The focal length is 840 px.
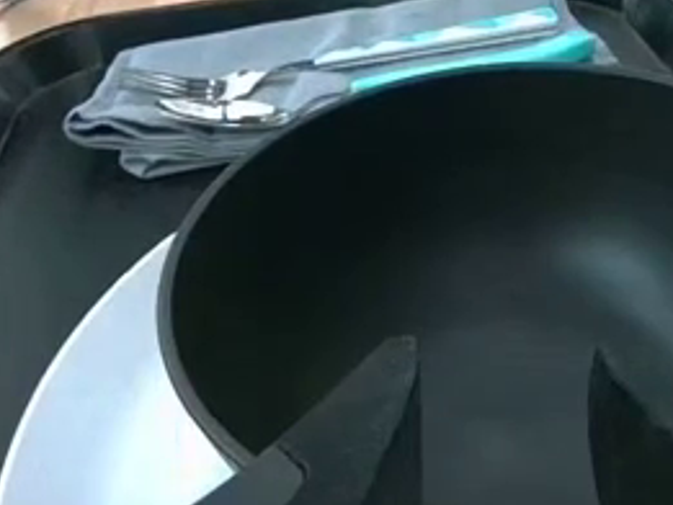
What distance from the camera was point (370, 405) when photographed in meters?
0.08

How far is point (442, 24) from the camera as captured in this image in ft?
1.31

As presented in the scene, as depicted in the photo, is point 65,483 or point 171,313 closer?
point 171,313

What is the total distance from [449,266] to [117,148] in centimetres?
18.4

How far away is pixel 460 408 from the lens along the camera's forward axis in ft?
0.73

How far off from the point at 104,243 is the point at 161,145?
0.05m

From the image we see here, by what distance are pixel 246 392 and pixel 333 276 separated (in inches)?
1.88

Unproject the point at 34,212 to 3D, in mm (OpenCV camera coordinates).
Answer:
(-127, -17, 370)

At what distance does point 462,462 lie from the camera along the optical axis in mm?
212

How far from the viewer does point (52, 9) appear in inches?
21.51

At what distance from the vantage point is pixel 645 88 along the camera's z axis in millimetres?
209

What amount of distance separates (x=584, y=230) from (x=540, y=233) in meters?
0.01

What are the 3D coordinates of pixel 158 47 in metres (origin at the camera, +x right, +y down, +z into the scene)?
(-0.089, -0.104, 0.433)

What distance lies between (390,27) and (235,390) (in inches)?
10.34

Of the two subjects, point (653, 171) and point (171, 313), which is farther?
point (653, 171)

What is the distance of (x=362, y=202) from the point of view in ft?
0.76

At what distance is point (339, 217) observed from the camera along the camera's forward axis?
22.8cm

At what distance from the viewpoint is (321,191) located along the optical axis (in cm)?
22.4

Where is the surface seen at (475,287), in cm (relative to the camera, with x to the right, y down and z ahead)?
(4.2, 1.0, 24.5)

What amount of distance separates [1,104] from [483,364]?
32.1 cm
